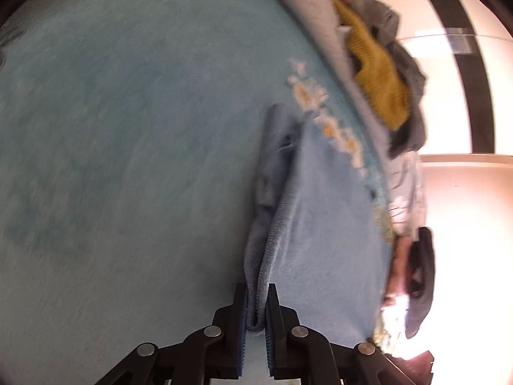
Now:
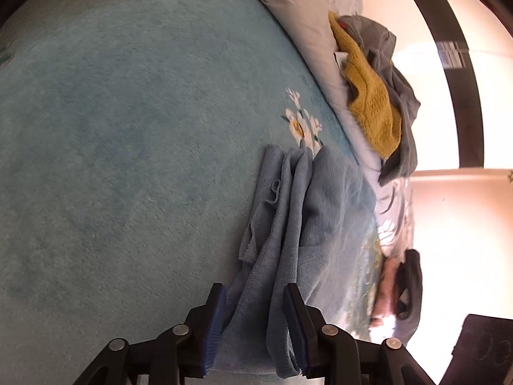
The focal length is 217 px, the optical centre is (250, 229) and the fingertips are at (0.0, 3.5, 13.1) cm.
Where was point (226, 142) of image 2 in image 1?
[228, 100]
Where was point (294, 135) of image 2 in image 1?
[298, 101]
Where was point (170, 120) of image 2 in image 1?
[172, 78]
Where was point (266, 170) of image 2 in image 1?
[275, 125]
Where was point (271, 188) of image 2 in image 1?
[284, 141]
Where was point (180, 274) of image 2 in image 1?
[180, 221]
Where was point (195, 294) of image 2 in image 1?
[195, 242]
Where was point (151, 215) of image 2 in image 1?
[151, 161]
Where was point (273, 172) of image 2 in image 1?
[284, 126]
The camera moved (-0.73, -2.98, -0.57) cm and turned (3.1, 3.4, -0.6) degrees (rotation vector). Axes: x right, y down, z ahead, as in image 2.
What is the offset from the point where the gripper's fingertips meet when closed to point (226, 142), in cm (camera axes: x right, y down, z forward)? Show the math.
Match in image 1: (228, 100)
Lens distortion: too large to triangulate
Depth ≈ 17.7 cm
Right of the camera ≈ -2.1 cm
Down from the camera ≈ -7.6 cm
From the fingertips = (right, down, depth) - fingertips = (-2.1, -7.6, 17.7) - (0.0, 3.5, 13.1) = (-2.1, -11.1, 4.6) cm
Between the fingers? no
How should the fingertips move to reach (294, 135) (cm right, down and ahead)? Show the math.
Match in image 1: (298, 101)
Lens distortion: too large to triangulate
Depth ≈ 24.3 cm
Right of the camera ≈ 5.3 cm
Down from the camera ≈ -11.4 cm
From the fingertips = (right, down, depth) - fingertips = (5.3, -11.4, 24.3) - (0.0, 3.5, 13.1) = (5.3, -14.9, 11.2) cm
Between the fingers? no
